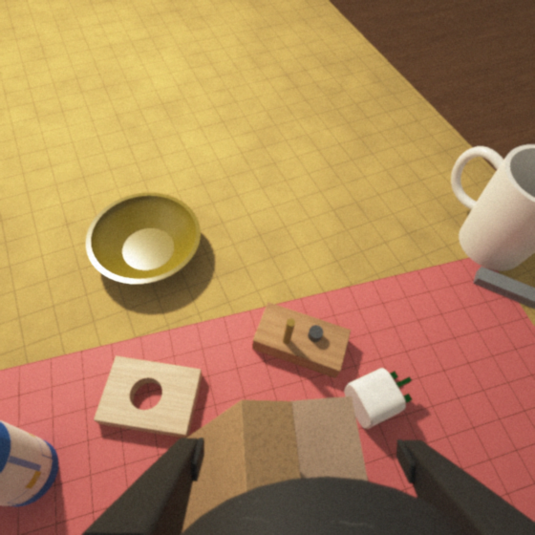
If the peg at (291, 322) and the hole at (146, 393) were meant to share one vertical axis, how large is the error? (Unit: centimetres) about 12.7 centimetres
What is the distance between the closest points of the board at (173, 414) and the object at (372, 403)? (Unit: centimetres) about 12.6 centimetres
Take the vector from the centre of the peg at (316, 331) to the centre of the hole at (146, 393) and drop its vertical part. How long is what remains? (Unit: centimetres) about 15.3 centimetres
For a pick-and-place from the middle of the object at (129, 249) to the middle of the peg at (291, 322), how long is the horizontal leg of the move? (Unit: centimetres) about 17.5 centimetres
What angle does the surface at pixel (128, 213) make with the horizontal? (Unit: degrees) about 43°
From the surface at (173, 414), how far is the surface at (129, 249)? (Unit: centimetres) about 17.9 centimetres
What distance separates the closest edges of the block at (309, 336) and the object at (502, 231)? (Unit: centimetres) about 17.4 centimetres
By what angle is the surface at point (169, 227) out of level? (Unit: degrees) about 35°
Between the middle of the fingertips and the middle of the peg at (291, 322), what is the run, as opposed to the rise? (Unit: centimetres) about 12.0 centimetres
